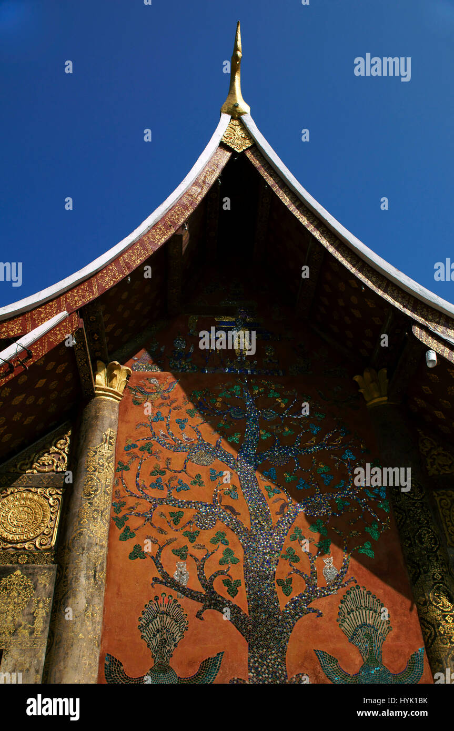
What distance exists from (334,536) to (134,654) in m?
1.74

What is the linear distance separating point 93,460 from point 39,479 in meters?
0.47

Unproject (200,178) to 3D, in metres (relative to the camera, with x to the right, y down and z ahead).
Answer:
(-0.26, -1.84, 5.24)

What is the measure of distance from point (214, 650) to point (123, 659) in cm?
62

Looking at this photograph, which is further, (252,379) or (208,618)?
(252,379)

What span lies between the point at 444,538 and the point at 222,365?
2.51 meters

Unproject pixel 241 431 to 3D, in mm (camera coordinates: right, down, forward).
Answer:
(134, 601, 4859)

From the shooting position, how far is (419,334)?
4.31m

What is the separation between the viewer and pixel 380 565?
13.7ft

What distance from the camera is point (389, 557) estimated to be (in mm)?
4227

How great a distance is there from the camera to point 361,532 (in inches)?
171

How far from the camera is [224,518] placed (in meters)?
4.31

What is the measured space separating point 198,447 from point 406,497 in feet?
6.00

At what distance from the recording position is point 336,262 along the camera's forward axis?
16.1 feet

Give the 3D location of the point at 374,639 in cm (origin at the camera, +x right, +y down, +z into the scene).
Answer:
(106, 197, 384)

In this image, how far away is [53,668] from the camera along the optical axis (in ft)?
11.6

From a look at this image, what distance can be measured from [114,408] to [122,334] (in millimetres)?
815

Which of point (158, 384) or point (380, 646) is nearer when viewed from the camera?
point (380, 646)

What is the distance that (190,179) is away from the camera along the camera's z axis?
5.13 metres

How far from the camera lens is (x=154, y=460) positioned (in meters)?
4.59

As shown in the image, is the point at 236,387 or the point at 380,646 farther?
the point at 236,387
